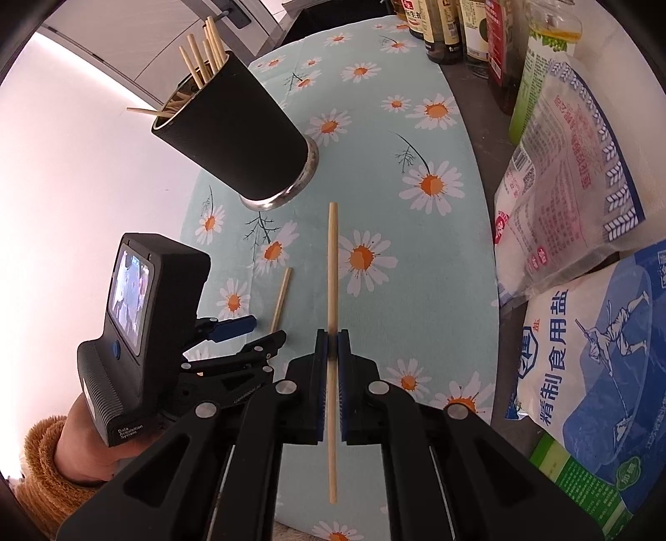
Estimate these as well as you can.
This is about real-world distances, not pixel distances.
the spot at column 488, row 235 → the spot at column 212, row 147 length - 25.5 centimetres.
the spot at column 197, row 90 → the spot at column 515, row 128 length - 33.4 centimetres.
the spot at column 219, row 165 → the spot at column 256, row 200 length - 7.7 centimetres.
